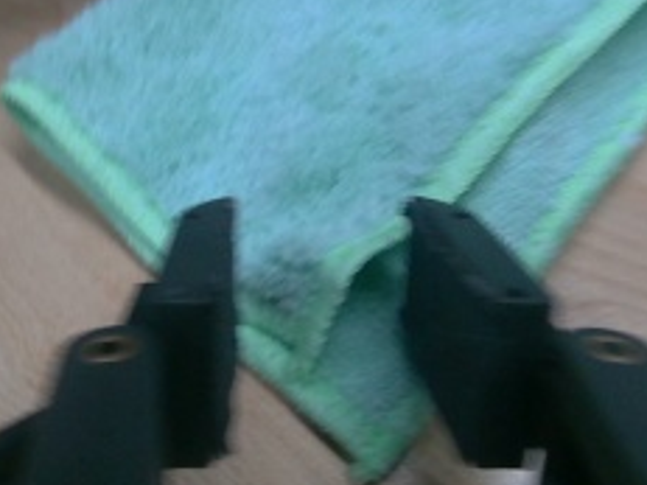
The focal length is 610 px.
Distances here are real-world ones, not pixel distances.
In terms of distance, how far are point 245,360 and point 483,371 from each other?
41 mm

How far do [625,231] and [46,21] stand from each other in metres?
0.176

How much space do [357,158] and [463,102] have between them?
2.8cm

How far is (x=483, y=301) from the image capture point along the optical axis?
0.239 feet

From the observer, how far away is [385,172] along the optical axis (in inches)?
4.81

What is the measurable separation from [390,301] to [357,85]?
0.209ft

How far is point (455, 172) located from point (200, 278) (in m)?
0.060

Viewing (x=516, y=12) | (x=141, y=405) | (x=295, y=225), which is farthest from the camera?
(x=516, y=12)

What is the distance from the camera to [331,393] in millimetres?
95

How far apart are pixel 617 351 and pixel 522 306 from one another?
0.011m

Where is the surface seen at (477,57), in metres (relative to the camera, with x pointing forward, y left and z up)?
(0.144, -0.036, 0.044)

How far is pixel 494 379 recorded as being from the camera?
0.240ft

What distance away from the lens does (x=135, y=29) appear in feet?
0.531

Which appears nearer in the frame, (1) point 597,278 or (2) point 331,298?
(2) point 331,298

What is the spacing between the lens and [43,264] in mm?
135

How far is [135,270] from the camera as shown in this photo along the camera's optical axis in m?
0.124

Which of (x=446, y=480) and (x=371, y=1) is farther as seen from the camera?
(x=371, y=1)

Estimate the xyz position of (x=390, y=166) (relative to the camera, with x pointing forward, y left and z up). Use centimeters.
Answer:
(12.3, -1.3, 1.5)

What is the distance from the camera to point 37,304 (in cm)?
13.0

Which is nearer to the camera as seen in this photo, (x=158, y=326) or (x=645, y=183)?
(x=158, y=326)

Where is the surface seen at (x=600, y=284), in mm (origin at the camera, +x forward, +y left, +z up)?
(119, -51, -8)

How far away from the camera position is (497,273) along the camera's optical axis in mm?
78

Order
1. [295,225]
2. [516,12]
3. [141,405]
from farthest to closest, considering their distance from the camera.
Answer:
[516,12], [295,225], [141,405]
